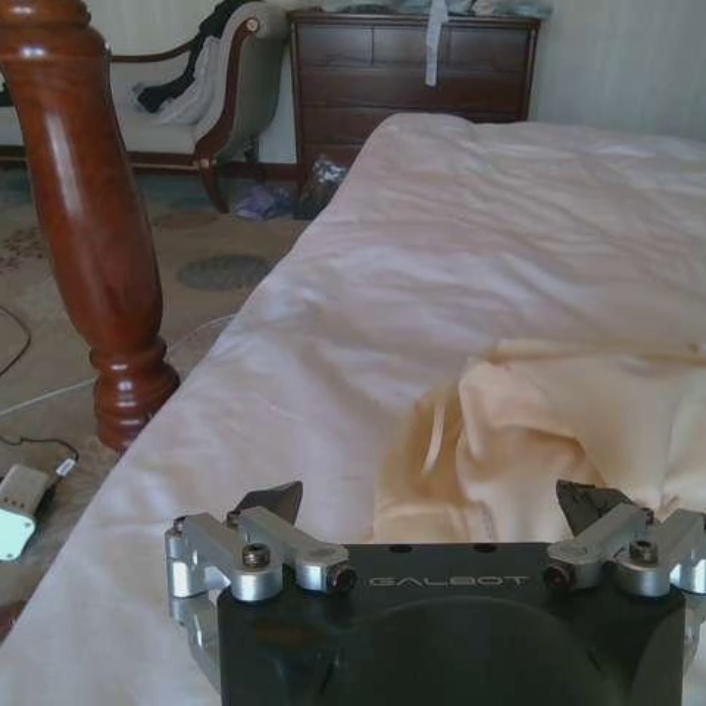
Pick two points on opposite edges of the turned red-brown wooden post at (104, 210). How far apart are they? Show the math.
Physical span ≈ 9.2 cm
Endpoints: (43, 228), (140, 201)
Apparent span = sqrt((140 - 43)^2 + (228 - 201)^2) = 101 px
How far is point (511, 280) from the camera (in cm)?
58.0
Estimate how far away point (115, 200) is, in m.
0.545
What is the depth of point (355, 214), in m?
0.774
